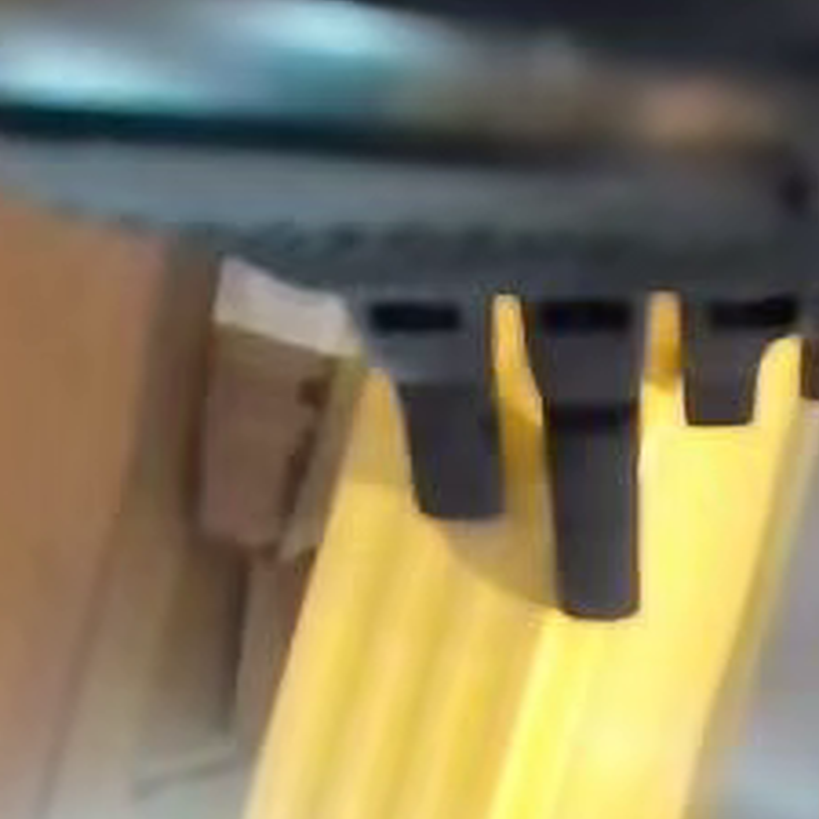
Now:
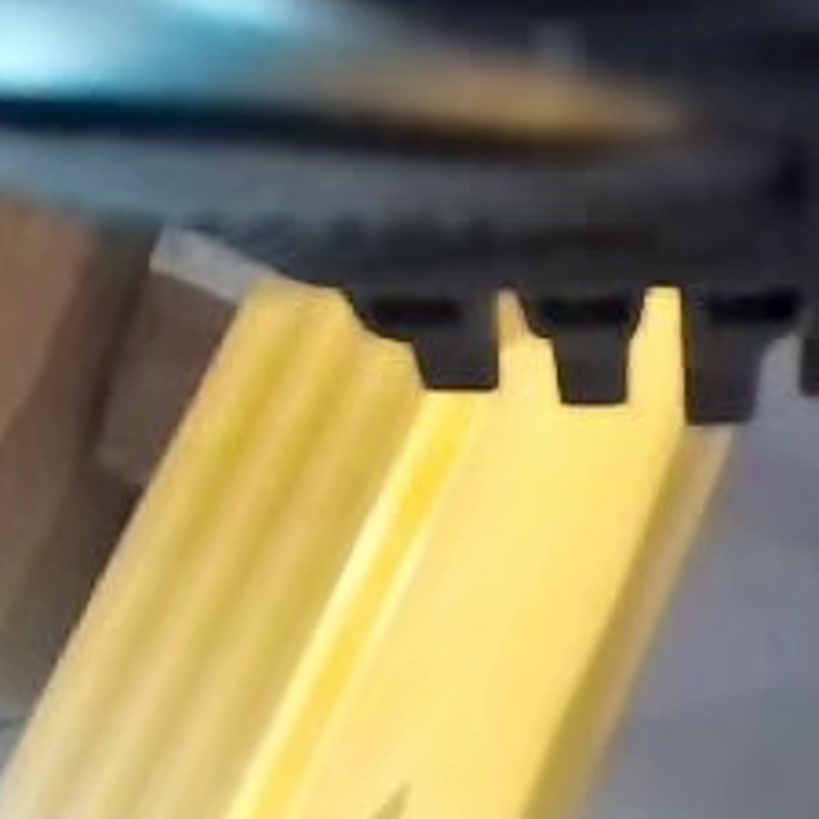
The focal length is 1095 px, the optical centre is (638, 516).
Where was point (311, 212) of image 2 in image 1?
on the gripper
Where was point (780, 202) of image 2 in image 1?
on the gripper
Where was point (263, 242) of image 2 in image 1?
on the gripper
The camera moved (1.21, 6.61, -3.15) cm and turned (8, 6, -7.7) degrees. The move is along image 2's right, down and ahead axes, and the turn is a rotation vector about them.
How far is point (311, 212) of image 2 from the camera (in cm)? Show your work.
Same point in image 1: it moves with the camera, so can't triangulate
Estimated depth ≈ 6.0 cm
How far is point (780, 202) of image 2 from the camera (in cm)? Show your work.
Same point in image 1: it moves with the camera, so can't triangulate
Estimated depth ≈ 5.8 cm
